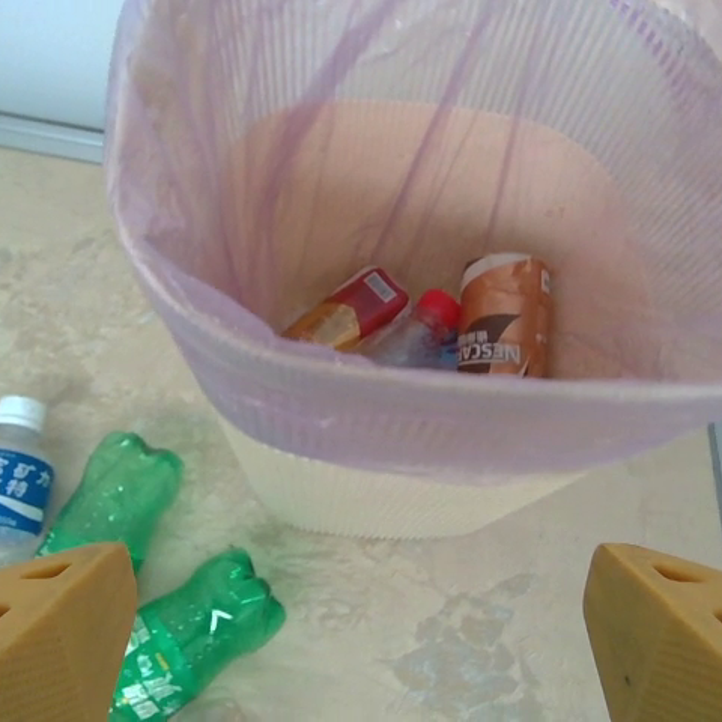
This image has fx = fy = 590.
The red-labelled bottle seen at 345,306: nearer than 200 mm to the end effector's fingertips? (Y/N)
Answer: N.
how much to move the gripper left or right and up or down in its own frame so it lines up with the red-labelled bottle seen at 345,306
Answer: Left: 13 mm; down: 91 mm.
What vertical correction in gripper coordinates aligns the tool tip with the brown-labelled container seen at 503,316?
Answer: Down: 76 mm.
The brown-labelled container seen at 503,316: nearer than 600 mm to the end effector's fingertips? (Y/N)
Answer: Y.
